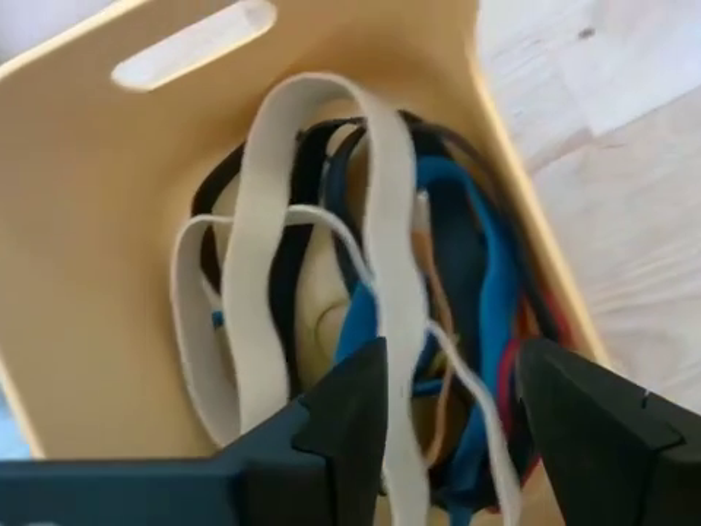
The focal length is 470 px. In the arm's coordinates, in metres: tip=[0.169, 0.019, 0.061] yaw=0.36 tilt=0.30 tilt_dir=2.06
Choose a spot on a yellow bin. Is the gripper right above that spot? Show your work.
Yellow bin: at (76, 155)
Spot straight below the gripper: (443, 319)
Offset right in the picture ≈ -0.108 m
Offset up in the picture ≈ 0.051 m
Picture right, in the arm's axes = (cos(yaw), sin(yaw)) = (cos(0.36), sin(0.36)) = (0.936, 0.352)
Picture up, in the arm's axes = (-sin(yaw), cos(yaw)) = (-0.352, 0.936)
Move = offset right * picture right + offset up * picture up = -0.108 * (0.936, 0.352) + 0.051 * (-0.352, 0.936) = (-0.119, 0.010) m
New position = tip + move = (0.169, 0.019) + (-0.119, 0.010) = (0.050, 0.029) m
Distance to move = sqrt((-0.119)^2 + 0.010^2) = 0.119 m
Lined up (within 0.02 m)? 0.119 >= 0.02, so no
